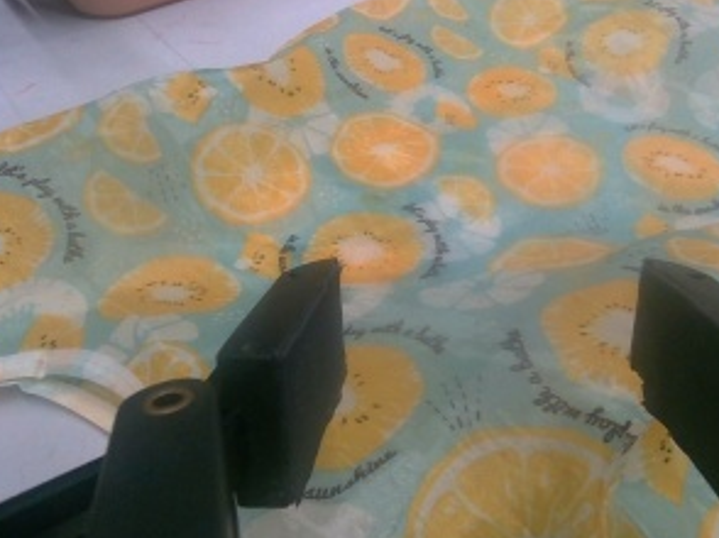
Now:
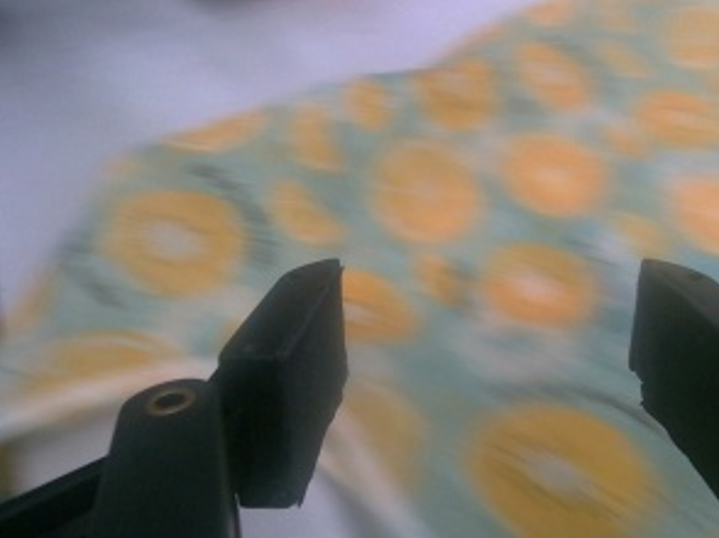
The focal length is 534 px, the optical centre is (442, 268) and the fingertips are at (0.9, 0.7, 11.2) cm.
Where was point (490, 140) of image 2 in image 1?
[319, 123]
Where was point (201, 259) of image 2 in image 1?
[2, 257]
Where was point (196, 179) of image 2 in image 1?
out of view
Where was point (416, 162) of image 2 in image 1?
[242, 147]
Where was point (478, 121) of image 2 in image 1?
[306, 106]
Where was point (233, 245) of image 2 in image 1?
[39, 241]
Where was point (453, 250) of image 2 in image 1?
[283, 227]
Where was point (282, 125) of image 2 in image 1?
[92, 120]
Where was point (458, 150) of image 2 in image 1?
[286, 134]
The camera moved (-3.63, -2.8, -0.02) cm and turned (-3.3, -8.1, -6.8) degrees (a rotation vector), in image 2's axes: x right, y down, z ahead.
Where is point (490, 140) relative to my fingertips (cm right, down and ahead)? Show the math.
Same point in image 1: (319, 123)
Lens distortion: small
Without the rotation = (319, 123) rotated by (3.3, 8.1, 6.8) degrees = (415, 84)
Parallax in x = 415 - 490 = -75 px
Pixels from centre = 415 - 442 = -27 px
Depth = (focal length * move right - pixels from centre * move ahead) / parallax = (534 * (-3.63) - (-27) * (-0.02)) / (-75) = (-1938.42 - 0.54) / (-75) = -1938.96 / (-75) = 25.9 cm
Right of the camera = (x - centre x) * depth / focal length = (490 - 442) * 25.9 / 534 = 2.3 cm
Down from the camera = (y - centre y) * depth / focal length = (140 - 268) * 25.9 / 534 = -6.2 cm
Offset = (right, down, depth) - fingertips = (2.3, -6.2, 25.9) - (0.9, 0.7, 11.2) = (1.4, -6.9, 14.7) cm
Between the fingers? no
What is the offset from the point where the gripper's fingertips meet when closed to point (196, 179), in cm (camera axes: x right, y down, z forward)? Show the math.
Same point in image 1: out of view, so can't triangulate
Depth by eye ≈ 25.3 cm
Right of the camera = (x - centre x) * depth / focal length = (196 - 442) * 25.3 / 534 = -11.7 cm
Down from the camera = (y - centre y) * depth / focal length = (179 - 268) * 25.3 / 534 = -4.2 cm
Offset = (right, down, depth) - fingertips = (-11.7, -4.2, 25.3) - (0.9, 0.7, 11.2) = (-12.6, -4.9, 14.1) cm
Between the fingers? no
